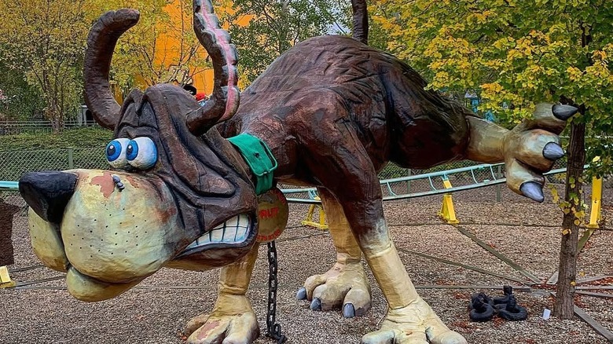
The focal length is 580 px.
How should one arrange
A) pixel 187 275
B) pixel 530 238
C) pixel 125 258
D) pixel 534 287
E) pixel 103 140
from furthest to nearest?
1. pixel 103 140
2. pixel 530 238
3. pixel 187 275
4. pixel 534 287
5. pixel 125 258

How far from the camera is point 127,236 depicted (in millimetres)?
2053

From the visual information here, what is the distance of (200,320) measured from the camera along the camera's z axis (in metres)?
3.64

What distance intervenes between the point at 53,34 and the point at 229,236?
42.5 ft

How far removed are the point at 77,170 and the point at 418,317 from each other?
1.99m

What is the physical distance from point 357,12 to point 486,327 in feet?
7.71

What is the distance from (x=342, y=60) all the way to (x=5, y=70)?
18.2 meters

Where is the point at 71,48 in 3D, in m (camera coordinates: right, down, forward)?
(-5.68, -2.99, 13.88)

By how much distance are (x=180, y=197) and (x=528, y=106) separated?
215cm

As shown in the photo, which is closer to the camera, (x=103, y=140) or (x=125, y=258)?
(x=125, y=258)

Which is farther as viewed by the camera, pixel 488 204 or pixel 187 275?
pixel 488 204

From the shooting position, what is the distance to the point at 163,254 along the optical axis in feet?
7.08

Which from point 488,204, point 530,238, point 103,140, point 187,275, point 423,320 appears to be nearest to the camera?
point 423,320

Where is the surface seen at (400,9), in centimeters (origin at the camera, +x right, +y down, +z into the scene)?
(66, -114, 403)

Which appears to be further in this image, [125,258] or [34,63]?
[34,63]

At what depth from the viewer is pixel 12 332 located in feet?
13.2

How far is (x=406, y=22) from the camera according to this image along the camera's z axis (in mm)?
4199

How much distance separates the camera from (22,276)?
18.9ft

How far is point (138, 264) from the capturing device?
2.09 meters

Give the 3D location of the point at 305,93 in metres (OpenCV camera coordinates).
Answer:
(-0.01, -0.44, 3.19)

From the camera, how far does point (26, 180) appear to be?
1.92 meters

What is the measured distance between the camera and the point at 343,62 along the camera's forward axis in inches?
135

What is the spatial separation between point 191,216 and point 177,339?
175 centimetres
